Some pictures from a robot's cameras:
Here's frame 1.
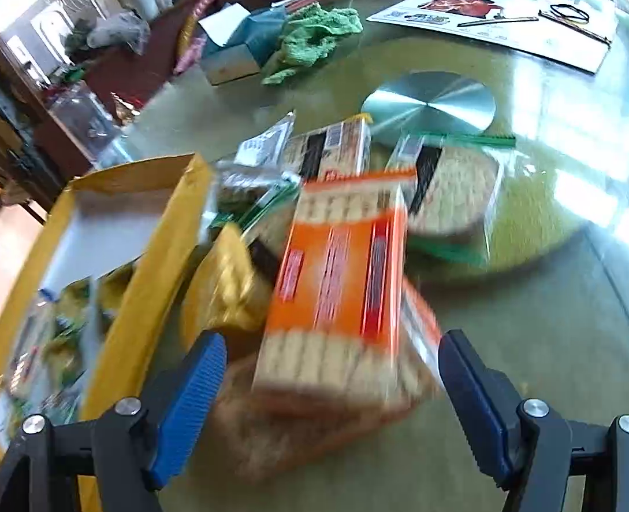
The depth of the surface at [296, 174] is 23 cm.
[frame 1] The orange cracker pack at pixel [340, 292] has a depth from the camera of 15 cm.
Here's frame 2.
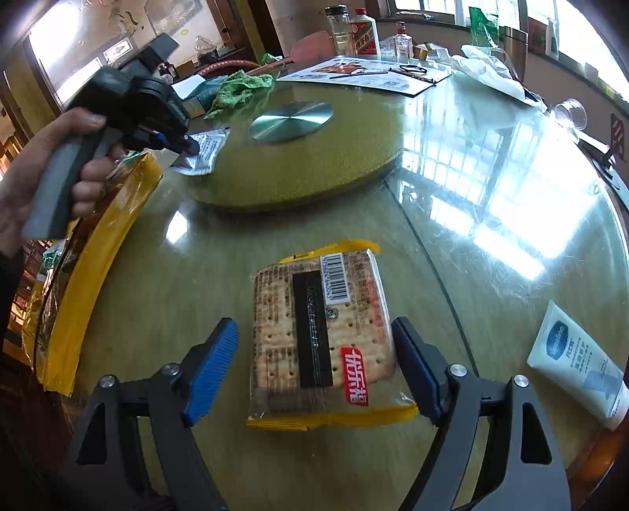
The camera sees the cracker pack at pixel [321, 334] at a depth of 10 cm.
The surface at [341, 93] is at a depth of 31 cm.
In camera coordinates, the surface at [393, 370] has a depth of 9 cm.
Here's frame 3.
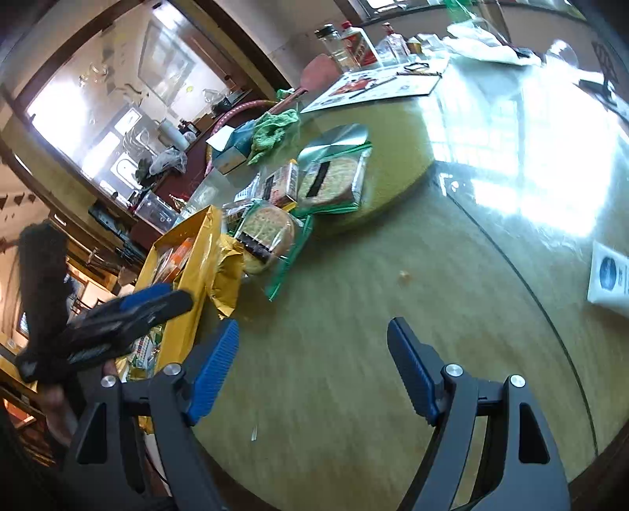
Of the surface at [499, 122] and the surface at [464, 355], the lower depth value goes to the surface at [464, 355].
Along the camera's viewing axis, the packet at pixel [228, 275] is 23 cm out.
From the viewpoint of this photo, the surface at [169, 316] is 14 cm away.
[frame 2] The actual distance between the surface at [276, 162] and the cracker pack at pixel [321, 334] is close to 19 cm.
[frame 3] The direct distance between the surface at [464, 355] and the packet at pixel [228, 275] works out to 22 cm.
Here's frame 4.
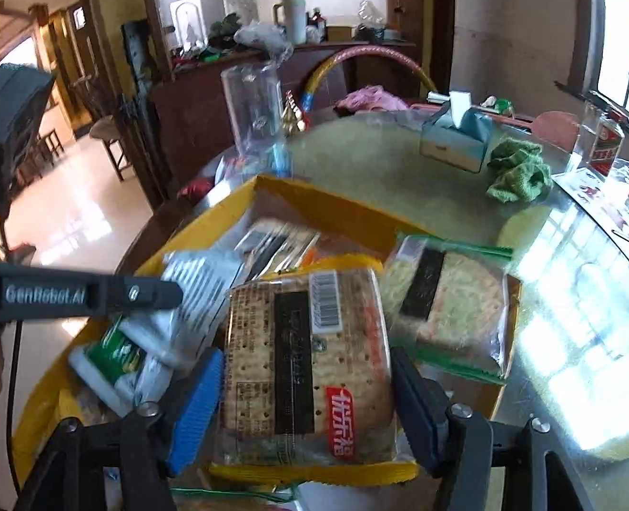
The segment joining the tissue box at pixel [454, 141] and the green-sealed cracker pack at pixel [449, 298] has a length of 27 cm.
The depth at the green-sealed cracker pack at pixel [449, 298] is 14 cm.
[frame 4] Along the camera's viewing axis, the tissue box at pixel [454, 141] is 32 cm out.
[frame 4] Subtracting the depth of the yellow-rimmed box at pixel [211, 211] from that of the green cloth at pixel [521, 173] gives 6 cm.
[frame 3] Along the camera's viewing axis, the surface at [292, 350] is 22 cm out.
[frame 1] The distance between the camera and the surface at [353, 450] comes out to 18 cm.
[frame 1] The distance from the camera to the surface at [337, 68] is 36 cm.
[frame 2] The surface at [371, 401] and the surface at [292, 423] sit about 3 cm from each other.
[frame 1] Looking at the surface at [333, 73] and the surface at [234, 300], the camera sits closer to the surface at [234, 300].
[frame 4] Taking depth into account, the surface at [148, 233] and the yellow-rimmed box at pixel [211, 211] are 17 cm apart.
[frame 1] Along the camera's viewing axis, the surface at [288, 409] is 14 cm out.
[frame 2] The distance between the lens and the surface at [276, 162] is 24 cm.
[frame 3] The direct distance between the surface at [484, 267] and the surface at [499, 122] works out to 21 cm.
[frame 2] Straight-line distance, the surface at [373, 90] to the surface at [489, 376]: 39 cm.
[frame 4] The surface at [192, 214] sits 30 cm from the camera.
